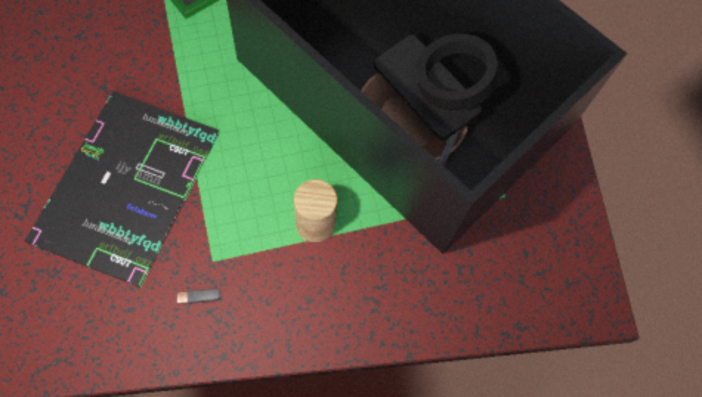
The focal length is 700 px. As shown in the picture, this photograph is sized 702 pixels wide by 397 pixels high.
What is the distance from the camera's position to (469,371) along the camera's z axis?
1.590 meters

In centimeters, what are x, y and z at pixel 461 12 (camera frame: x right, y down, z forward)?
(14.8, -24.8, 93.2)

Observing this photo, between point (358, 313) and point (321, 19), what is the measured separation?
16.30 inches

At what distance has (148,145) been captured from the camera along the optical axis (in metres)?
0.880

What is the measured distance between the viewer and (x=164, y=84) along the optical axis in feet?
3.035

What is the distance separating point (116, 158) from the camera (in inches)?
34.30

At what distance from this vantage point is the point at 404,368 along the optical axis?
1585 millimetres

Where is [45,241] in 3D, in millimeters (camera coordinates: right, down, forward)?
(-363, 51, 827)

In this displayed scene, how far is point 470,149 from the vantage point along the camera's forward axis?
2.977 feet

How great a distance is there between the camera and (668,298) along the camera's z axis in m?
1.677

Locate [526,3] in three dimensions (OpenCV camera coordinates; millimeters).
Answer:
(208, -230, 826)

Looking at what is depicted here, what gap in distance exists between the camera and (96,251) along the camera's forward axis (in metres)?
0.826

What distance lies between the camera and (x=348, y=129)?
812 mm

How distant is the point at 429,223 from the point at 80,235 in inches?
16.34
